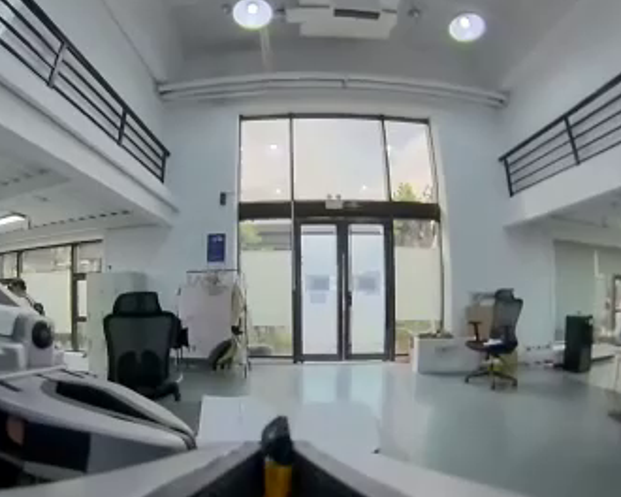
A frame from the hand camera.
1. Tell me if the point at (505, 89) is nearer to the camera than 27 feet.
yes
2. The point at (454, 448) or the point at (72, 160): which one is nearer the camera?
the point at (454, 448)
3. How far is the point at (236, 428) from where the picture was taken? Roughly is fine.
roughly 2 feet
